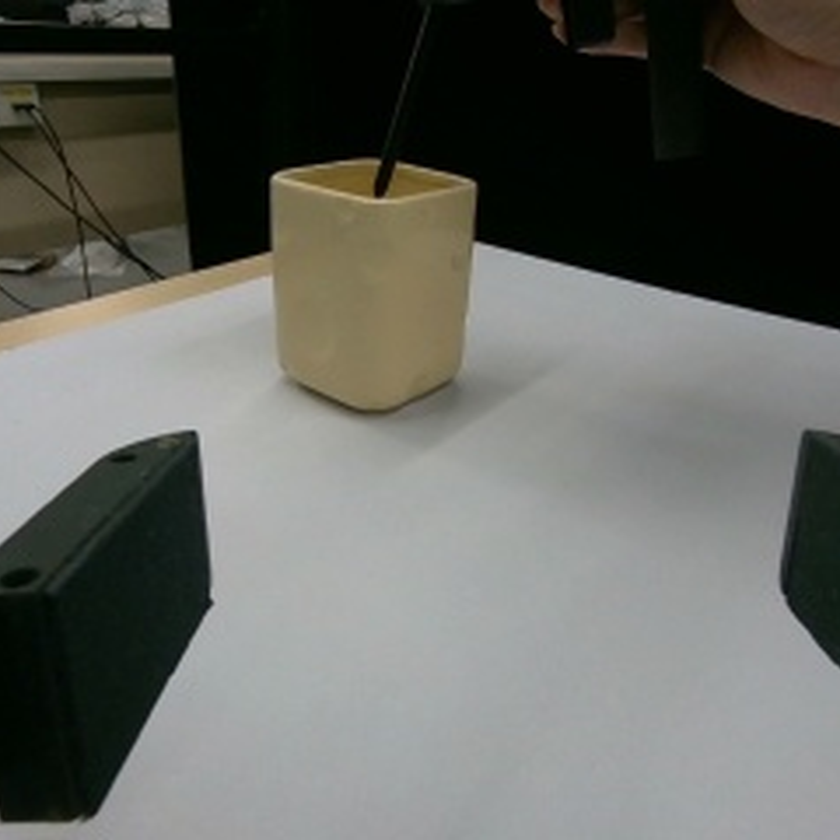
In the depth comparison of the cup and the wall socket, the closer one is the cup.
The real width of the cup is roughly 9.7 centimetres.
A string stretched from the cup at pixel (372, 253) to the wall socket at pixel (8, 96) would measure 139.4 centimetres.
